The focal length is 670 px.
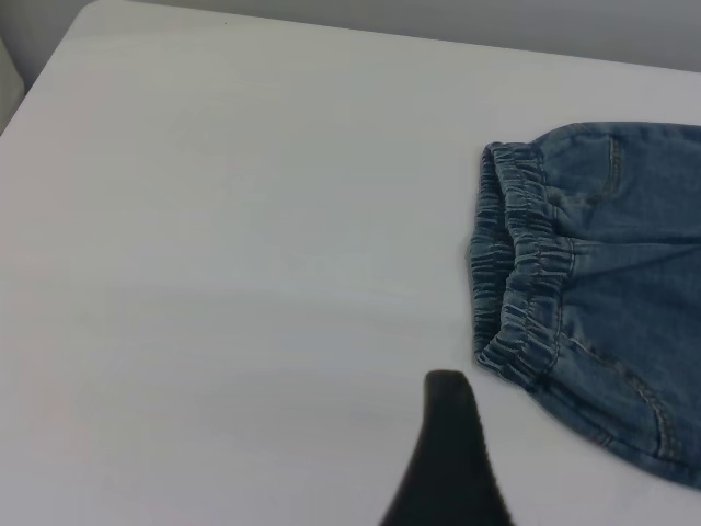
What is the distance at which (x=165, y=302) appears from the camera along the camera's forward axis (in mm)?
513

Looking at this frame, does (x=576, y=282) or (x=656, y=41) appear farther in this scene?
(x=656, y=41)

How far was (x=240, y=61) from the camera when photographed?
0.70 metres

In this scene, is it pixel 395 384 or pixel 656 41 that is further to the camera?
pixel 656 41

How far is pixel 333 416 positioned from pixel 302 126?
30.1 cm

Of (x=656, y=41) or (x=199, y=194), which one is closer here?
(x=199, y=194)

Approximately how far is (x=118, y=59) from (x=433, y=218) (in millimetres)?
364

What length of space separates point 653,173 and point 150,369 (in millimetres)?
479

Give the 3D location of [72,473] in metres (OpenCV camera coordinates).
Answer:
(-0.181, 0.129, 0.431)

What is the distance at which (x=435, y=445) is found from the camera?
9.8 centimetres

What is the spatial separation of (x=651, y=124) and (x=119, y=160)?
1.672ft

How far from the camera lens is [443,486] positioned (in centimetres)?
8.8

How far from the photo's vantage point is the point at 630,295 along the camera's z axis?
0.54 metres

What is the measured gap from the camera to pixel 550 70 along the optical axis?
2.404 feet

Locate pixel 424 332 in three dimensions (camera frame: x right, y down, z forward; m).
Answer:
(0.051, 0.047, 0.513)

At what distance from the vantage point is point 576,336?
506mm

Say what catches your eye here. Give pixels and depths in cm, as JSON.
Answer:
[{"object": "waistband", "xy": [515, 275], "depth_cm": 53.8}]

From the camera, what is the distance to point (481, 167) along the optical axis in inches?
24.69
